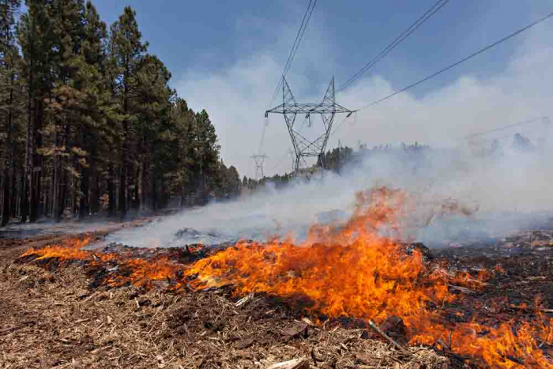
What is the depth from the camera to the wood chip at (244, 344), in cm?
432.8
